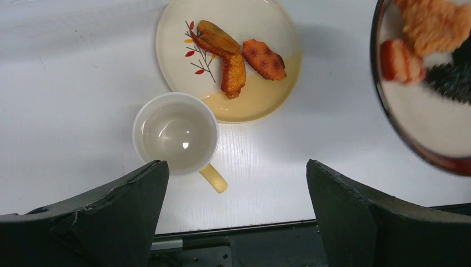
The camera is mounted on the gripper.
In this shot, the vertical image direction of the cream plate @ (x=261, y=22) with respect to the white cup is up.
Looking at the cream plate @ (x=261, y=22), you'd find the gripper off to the left in this shot.
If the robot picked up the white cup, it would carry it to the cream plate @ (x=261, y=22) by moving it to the right in the frame.
